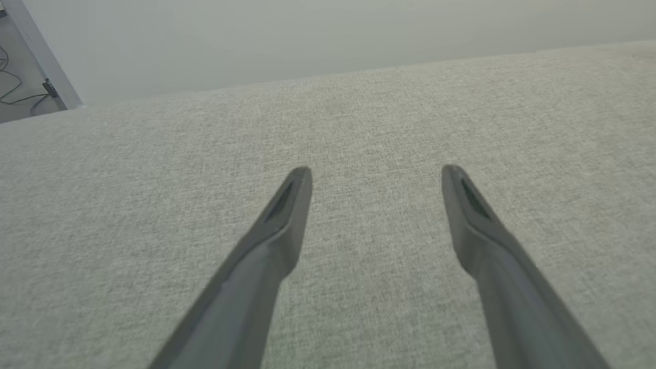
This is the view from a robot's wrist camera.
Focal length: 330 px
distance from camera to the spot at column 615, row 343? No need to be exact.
about 91mm
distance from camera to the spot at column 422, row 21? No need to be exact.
about 401mm
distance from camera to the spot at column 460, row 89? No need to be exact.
about 211mm
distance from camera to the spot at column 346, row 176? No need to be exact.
about 157mm
